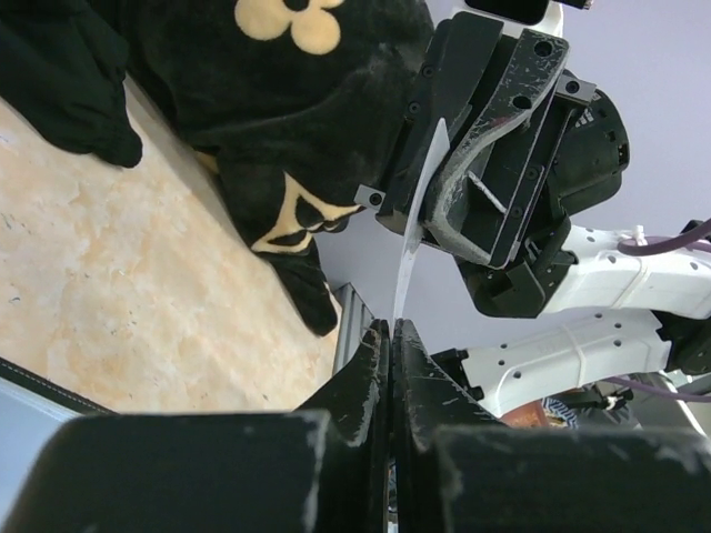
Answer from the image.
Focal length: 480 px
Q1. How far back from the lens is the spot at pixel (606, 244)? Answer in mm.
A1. 354

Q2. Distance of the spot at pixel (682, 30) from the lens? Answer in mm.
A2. 578

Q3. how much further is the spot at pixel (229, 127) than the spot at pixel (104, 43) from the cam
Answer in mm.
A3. 113

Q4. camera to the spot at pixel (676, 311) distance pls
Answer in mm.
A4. 395

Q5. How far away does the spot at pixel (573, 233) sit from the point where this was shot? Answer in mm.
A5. 350

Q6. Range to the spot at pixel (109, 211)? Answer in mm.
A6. 375

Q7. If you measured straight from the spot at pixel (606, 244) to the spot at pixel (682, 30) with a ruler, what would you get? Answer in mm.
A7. 428

